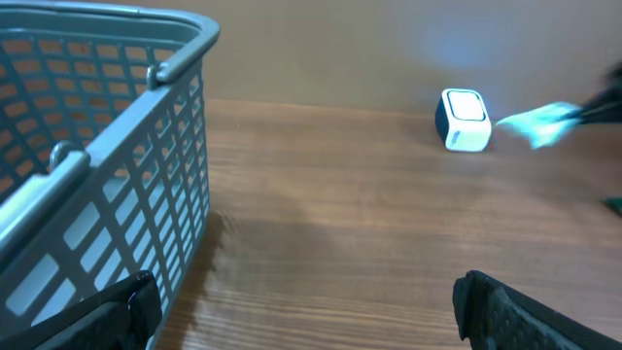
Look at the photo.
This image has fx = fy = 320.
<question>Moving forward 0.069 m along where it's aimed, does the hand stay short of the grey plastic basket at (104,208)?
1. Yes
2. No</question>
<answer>1.</answer>
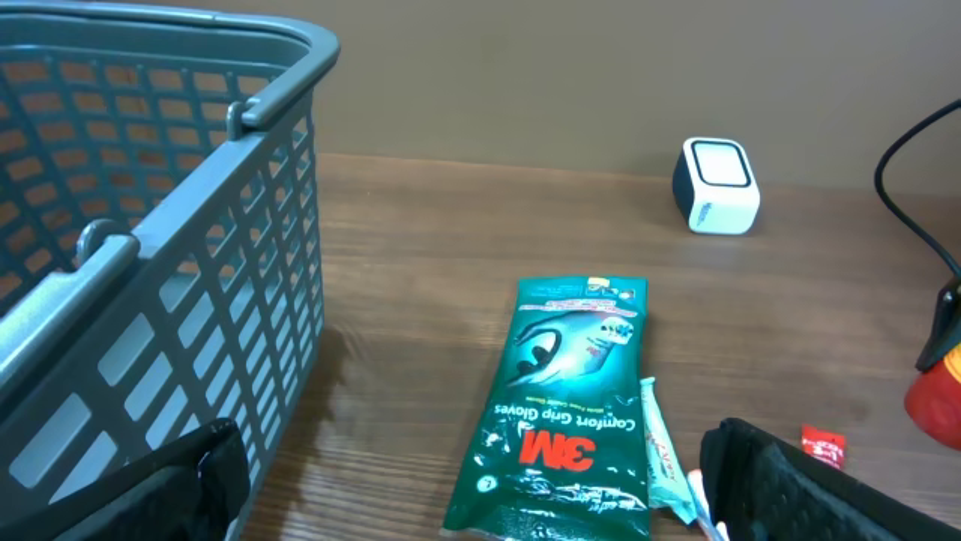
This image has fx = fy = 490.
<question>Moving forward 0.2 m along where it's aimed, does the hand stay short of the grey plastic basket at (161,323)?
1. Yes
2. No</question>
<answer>2.</answer>
